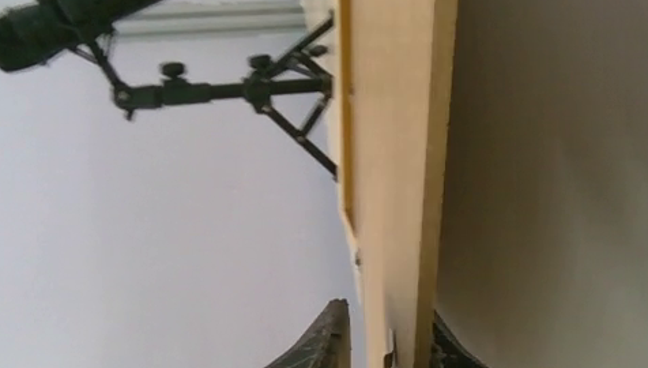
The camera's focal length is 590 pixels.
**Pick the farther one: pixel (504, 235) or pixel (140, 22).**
Pixel (140, 22) is the farther one.

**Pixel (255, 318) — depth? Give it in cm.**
Looks like 68 centimeters.

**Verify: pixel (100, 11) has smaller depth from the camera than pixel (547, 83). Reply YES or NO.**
NO

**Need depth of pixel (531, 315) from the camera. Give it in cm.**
The camera is 23 centimeters from pixel (531, 315).

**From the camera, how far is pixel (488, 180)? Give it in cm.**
Close to 26 centimeters.

